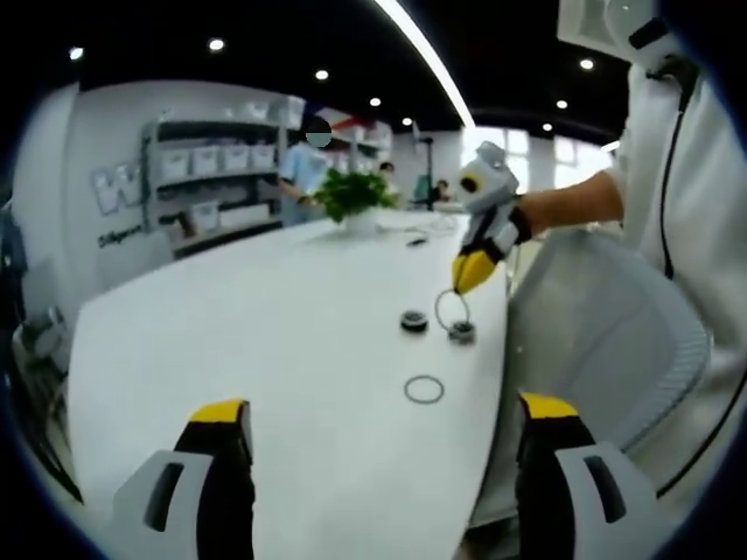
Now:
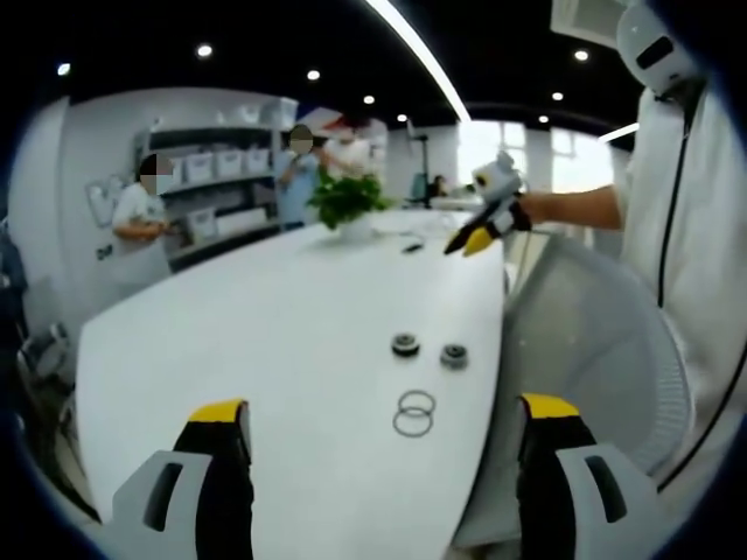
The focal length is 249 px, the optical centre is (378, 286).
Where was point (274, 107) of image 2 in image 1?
[282, 105]
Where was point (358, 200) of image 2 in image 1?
[365, 194]
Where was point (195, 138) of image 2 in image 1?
[202, 131]
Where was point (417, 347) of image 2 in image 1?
[425, 323]
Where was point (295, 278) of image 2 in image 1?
[302, 265]
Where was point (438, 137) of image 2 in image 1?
[442, 141]
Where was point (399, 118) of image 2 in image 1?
[404, 121]
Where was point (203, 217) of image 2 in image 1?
[207, 210]
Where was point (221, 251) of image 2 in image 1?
[223, 245]
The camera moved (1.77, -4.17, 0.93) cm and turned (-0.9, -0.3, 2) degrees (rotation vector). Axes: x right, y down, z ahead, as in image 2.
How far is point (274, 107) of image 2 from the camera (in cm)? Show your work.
In image 1: (282, 105)
Lens distortion: too large to triangulate
Estimated depth ≈ 208.7 cm
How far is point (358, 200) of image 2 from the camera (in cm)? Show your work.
In image 1: (365, 194)
Lens distortion: small
With the camera's turn undone = (365, 194) rotated by (0.9, 0.3, -2) degrees = (363, 190)
Parallax in y = 190 - 200 = -10 px
Pixels from centre = 190 - 286 = -96 px
Depth = (focal length · move down - pixels from centre · move ahead) / parallax = (249 · (-4.17) - (-96) · 0.93) / (-10) = (-1038.33 - (-89.28)) / (-10) = -949.05 / (-10) = 94.9 cm
